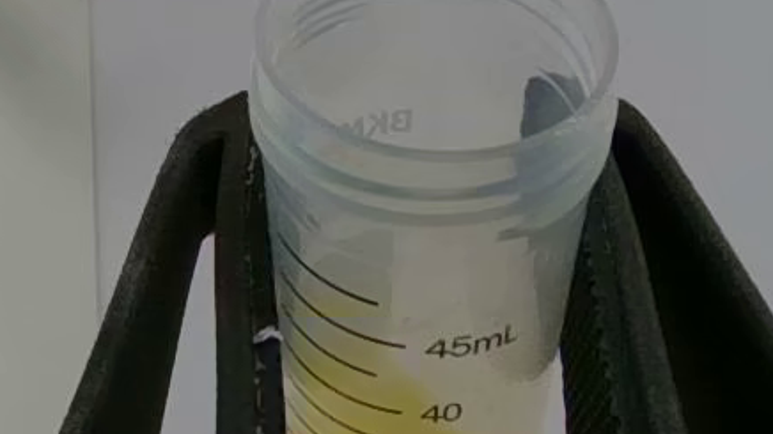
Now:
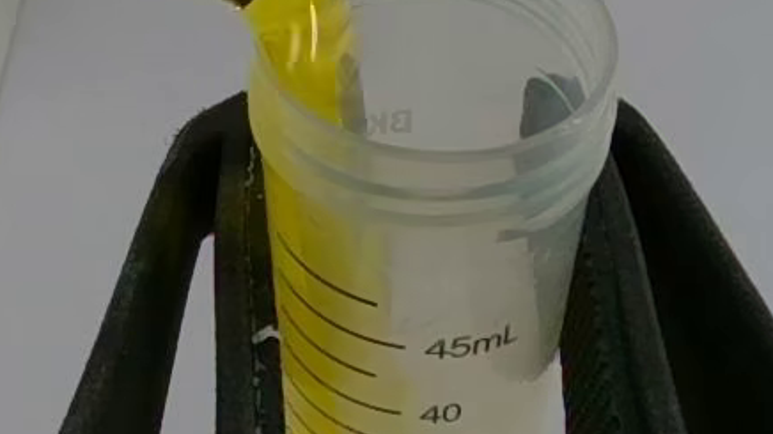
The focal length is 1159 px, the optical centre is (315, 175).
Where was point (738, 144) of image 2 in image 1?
out of view
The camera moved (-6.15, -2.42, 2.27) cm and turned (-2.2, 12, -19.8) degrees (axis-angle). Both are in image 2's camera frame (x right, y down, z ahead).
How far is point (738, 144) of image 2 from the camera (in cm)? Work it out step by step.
In image 1: out of view, so can't triangulate
Depth ≈ 36.0 cm
